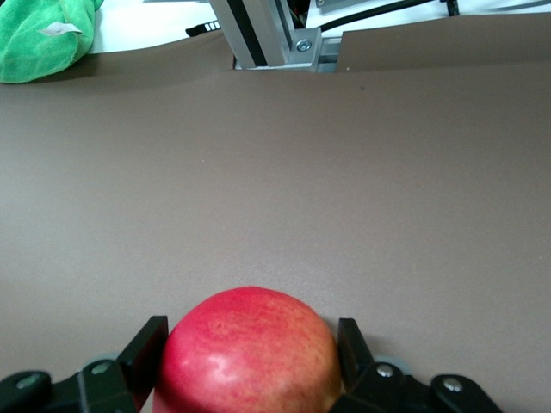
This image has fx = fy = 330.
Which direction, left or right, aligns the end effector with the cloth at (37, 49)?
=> left
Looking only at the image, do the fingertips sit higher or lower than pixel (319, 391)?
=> higher
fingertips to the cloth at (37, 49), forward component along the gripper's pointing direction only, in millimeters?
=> 256
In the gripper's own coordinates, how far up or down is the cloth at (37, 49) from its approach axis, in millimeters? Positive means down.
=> -219
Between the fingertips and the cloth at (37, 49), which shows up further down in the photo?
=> the fingertips
